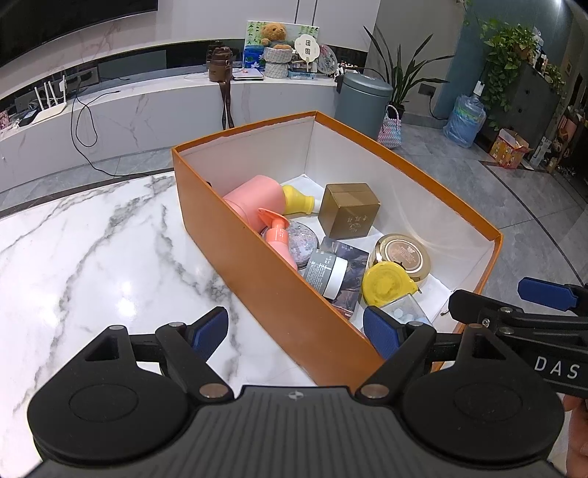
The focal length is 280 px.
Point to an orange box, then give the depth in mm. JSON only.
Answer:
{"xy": [265, 279], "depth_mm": 194}

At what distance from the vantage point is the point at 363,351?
0.140 metres

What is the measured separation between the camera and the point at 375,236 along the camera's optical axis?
361 mm

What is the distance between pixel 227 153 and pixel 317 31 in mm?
1345

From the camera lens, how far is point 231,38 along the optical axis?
1.062 m

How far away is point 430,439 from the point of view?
40 mm

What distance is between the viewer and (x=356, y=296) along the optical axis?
26.2cm

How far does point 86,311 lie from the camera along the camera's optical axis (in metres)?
0.222

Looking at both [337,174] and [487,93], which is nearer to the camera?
[337,174]

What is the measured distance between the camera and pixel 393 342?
9.9cm

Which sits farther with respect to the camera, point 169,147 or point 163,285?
point 169,147

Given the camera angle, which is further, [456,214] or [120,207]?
[120,207]

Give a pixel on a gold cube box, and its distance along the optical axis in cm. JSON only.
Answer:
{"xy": [349, 211], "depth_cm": 31.2}

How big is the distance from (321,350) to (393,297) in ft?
0.382

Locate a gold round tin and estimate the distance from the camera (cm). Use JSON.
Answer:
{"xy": [402, 254], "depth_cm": 30.4}

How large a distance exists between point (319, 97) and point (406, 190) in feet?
3.725

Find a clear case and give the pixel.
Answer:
(406, 313)

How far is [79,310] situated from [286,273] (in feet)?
0.786

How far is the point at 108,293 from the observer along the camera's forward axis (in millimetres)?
242

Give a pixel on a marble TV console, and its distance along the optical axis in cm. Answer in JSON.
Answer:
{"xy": [147, 107], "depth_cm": 96.7}

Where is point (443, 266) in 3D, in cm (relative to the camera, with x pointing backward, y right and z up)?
(-30.3, 18.1, -2.7)

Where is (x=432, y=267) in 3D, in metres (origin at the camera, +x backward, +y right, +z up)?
(-0.317, 0.173, -0.030)

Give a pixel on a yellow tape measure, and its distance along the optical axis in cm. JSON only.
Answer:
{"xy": [386, 285], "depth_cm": 26.6}
